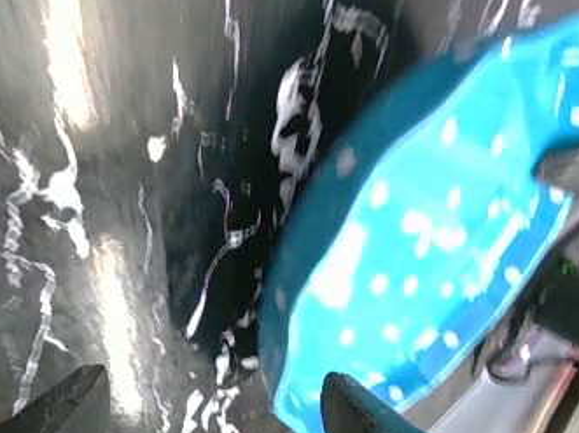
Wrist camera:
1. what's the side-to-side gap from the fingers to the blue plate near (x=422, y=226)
right: 86 mm
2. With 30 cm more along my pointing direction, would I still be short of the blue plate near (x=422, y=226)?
no
